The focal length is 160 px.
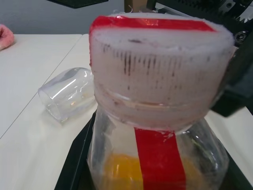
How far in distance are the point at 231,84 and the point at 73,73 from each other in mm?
265

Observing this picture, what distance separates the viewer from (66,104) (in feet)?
0.869

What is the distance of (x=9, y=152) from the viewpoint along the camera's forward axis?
0.708 ft

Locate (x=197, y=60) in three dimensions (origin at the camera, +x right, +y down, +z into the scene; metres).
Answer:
(0.029, -0.015, 0.065)

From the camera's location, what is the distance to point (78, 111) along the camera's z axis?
0.882 ft

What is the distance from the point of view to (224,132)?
0.234m

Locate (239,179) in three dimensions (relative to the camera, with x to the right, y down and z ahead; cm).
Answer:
(4.4, 3.3, 6.0)

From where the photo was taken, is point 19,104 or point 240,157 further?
point 19,104

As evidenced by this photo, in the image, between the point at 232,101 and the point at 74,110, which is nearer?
the point at 232,101

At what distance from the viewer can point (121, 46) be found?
0.068 metres

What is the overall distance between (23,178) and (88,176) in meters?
0.181

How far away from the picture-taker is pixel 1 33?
56.0cm

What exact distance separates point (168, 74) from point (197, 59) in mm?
13

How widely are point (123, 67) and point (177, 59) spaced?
0.079 feet

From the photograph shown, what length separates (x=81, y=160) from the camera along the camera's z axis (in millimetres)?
61

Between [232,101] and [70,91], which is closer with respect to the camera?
[232,101]

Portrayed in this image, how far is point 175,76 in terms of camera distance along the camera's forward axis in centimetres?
6.9
